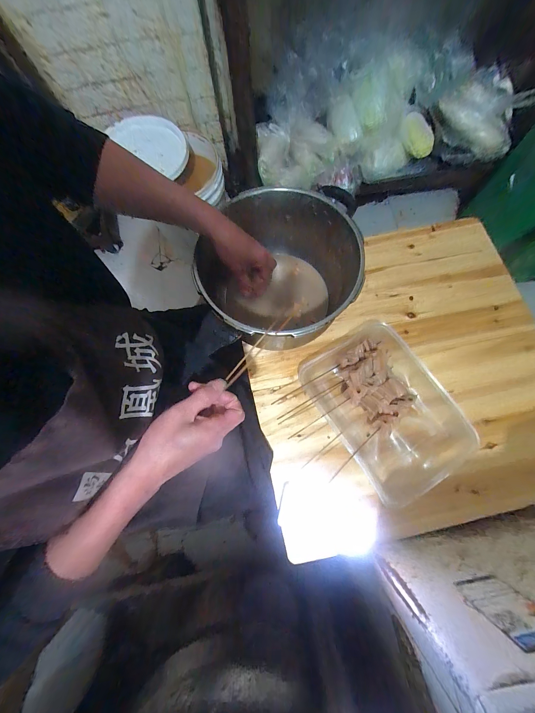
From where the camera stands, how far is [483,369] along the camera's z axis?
0.555 m

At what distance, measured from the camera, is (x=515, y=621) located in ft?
0.909

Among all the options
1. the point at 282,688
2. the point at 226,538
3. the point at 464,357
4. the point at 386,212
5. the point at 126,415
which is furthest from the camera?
the point at 386,212

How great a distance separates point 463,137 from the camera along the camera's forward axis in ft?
2.694

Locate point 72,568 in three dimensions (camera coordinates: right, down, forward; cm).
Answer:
(-19.9, 21.6, 25.0)

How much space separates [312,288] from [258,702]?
73.6cm

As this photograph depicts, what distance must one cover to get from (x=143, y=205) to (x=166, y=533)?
1104 mm

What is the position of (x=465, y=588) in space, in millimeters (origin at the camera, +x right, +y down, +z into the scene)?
(271, 317, 335)

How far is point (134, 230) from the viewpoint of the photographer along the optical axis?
1.220 m

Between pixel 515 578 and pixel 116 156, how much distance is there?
791 mm

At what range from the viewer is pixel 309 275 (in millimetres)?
596

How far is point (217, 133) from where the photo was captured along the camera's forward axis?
102.3 cm

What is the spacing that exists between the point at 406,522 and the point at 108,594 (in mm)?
882

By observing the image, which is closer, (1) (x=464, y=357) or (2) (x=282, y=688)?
(2) (x=282, y=688)

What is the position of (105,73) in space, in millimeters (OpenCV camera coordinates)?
(-521, -911, 791)

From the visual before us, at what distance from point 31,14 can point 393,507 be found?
154.6cm

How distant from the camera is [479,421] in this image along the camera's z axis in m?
0.529

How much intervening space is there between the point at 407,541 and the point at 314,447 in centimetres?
23.9

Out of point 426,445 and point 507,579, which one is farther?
point 426,445

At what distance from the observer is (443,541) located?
0.453m

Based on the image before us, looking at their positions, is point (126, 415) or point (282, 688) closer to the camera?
point (126, 415)

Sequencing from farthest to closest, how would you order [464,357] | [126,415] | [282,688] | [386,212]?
[386,212], [464,357], [282,688], [126,415]

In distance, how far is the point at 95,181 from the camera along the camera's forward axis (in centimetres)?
37.3
